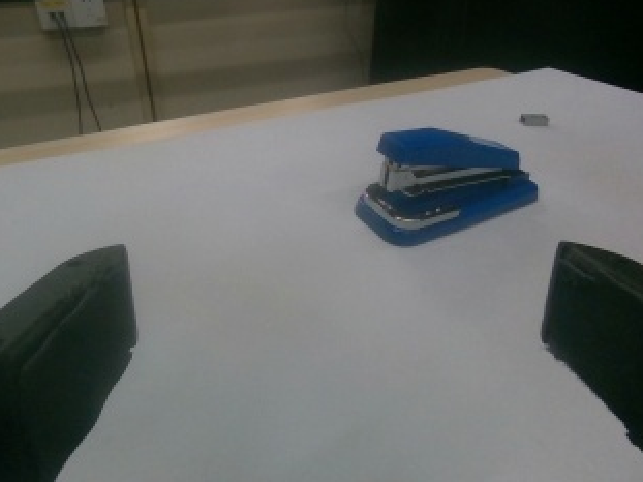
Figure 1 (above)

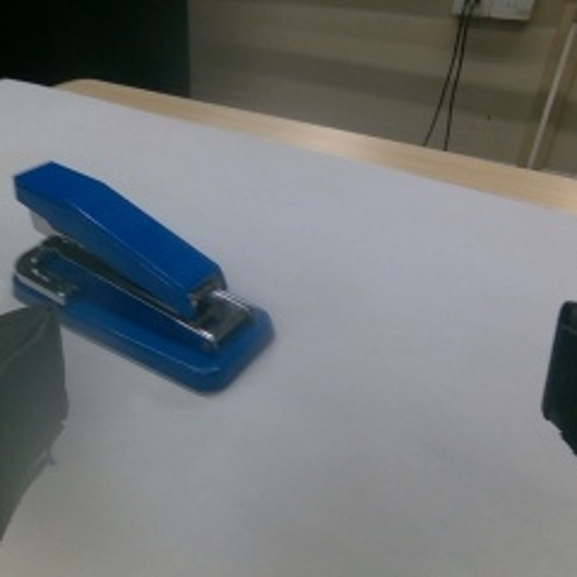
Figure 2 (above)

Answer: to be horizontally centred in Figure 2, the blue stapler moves right.
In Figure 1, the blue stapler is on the right.
